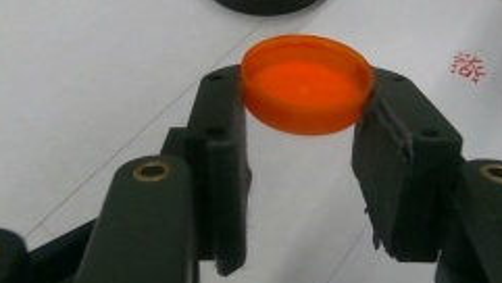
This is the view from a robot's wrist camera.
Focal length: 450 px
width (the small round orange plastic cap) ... 2.3 cm
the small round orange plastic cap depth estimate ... 8.6 cm
